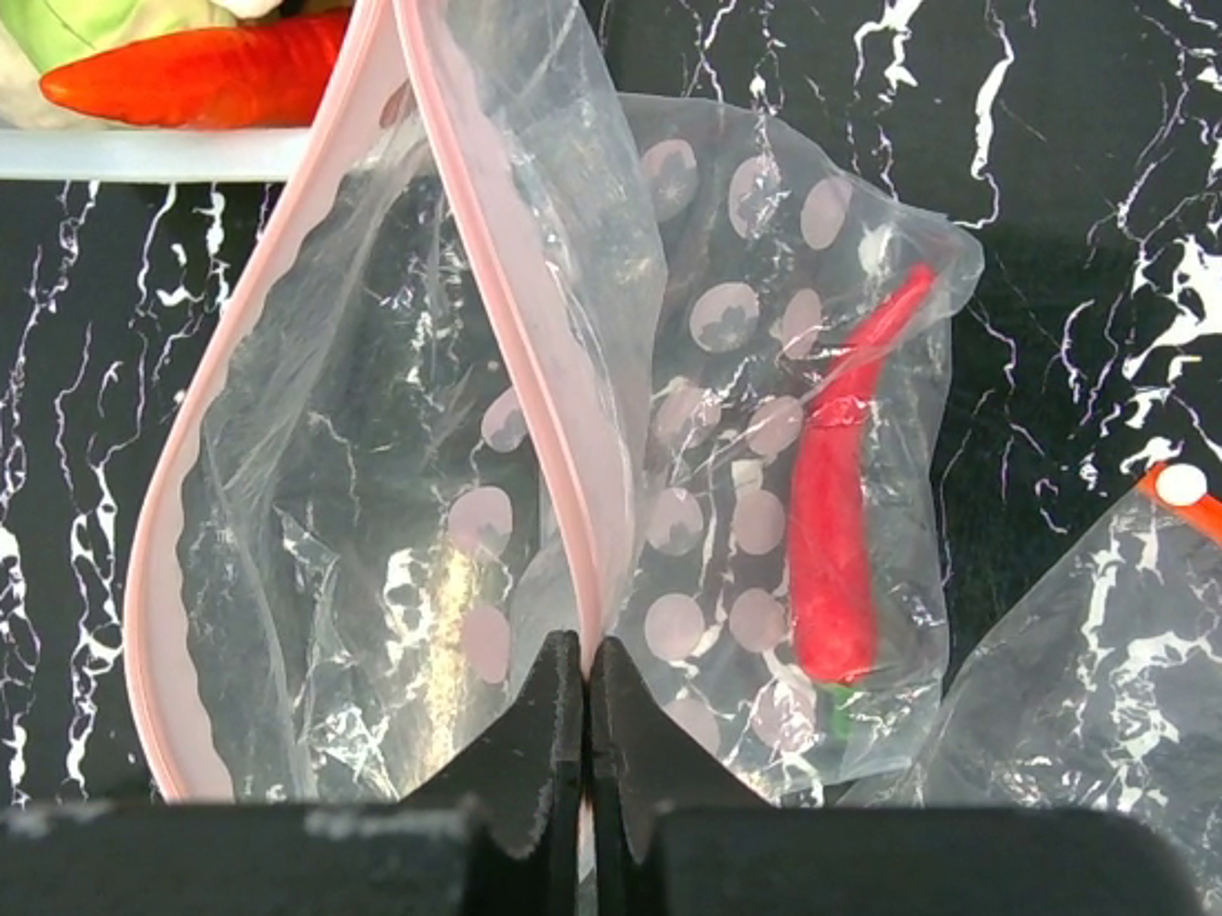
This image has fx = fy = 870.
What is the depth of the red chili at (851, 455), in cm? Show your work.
Actual size ≈ 15.1 cm
Edge pixels: (817, 681), (874, 313)
Size in the image = √((874 - 817)² + (681 - 313)²) = 372 px
Depth = focal length · actual size / size in the image = 870 · 15.1 / 372 = 35.3 cm
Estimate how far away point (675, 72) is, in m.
0.370
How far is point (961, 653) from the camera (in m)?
0.350
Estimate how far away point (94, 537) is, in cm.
42.0
